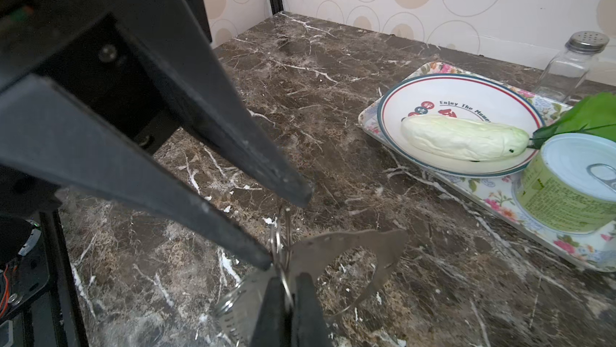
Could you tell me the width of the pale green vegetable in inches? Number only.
1.8
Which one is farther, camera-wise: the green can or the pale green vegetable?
pale green vegetable
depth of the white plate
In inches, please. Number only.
14.9
